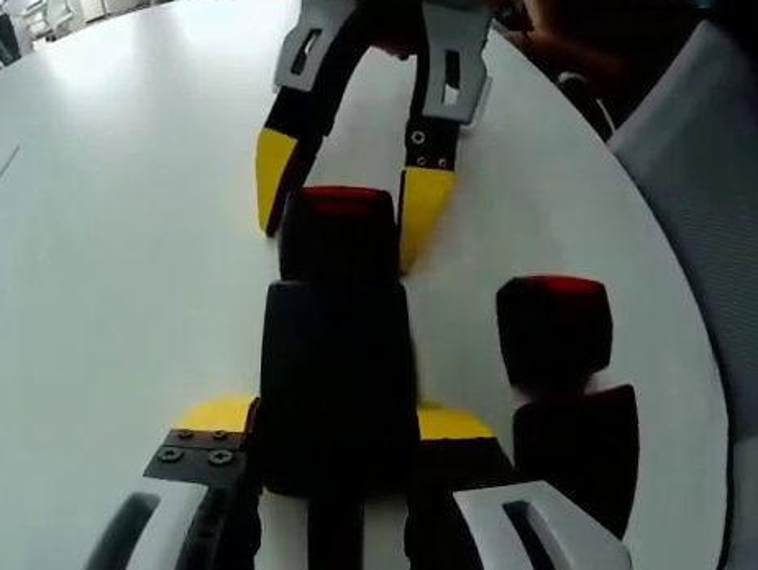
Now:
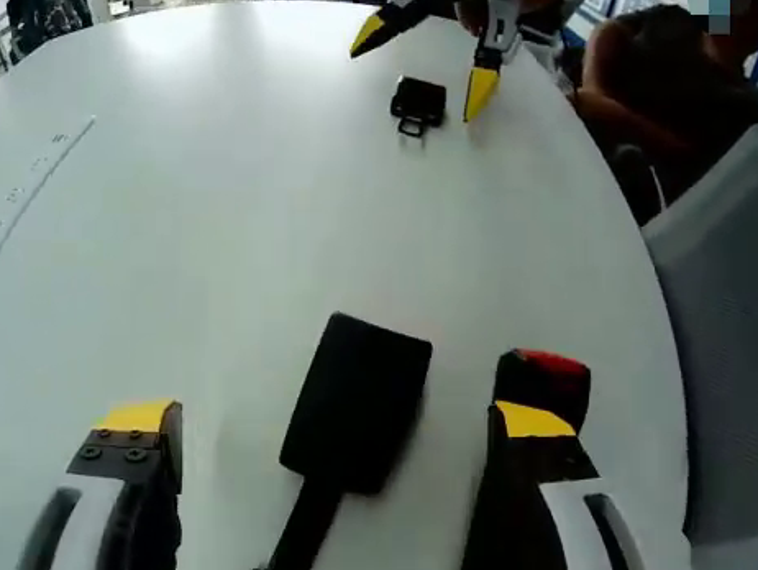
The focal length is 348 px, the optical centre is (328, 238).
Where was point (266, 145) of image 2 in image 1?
[196, 131]
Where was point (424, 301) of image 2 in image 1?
hidden
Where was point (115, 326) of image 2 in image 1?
[63, 359]
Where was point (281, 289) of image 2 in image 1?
[235, 278]
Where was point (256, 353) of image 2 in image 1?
[221, 358]
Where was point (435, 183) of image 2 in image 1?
[386, 133]
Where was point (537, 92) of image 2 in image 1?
hidden
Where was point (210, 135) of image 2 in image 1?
[137, 134]
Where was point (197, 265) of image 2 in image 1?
[138, 271]
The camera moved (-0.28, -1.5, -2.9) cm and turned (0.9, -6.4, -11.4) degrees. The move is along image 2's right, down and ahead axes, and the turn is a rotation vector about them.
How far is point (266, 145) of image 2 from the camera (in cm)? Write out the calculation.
Same point in image 1: (196, 131)
Lens distortion: too large to triangulate
Depth by eye ~ 27.8 cm
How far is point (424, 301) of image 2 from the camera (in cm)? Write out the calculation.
Same point in image 1: hidden, so can't triangulate
Depth by eye ~ 19.6 cm
